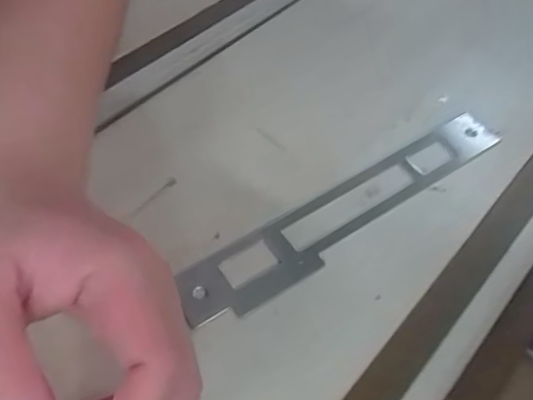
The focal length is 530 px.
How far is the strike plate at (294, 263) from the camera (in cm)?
30.0
